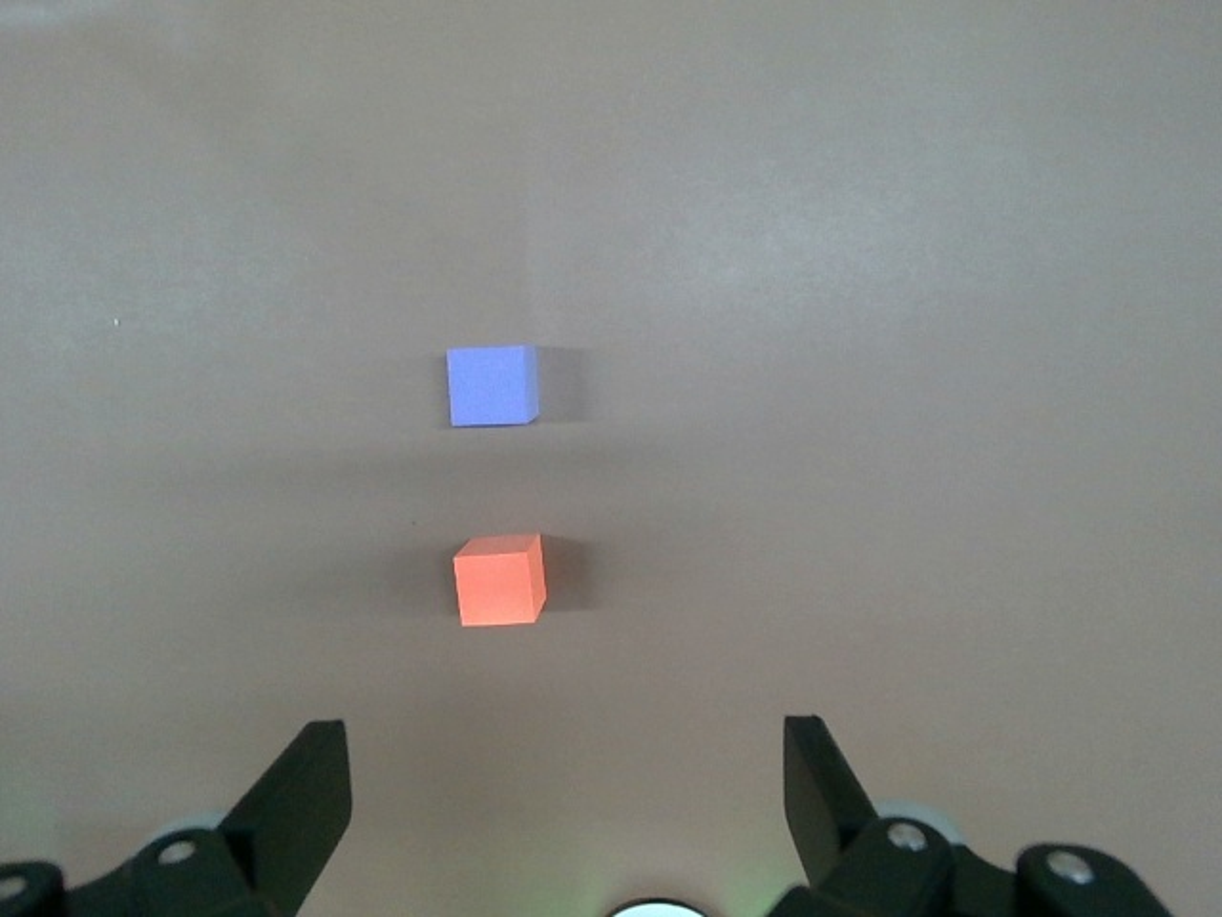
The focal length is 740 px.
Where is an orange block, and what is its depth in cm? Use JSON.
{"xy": [501, 581], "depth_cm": 60.7}
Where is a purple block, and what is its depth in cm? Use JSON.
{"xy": [489, 383], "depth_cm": 57.4}
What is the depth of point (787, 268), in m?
0.60
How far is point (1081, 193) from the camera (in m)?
0.57
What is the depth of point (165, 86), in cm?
60.8
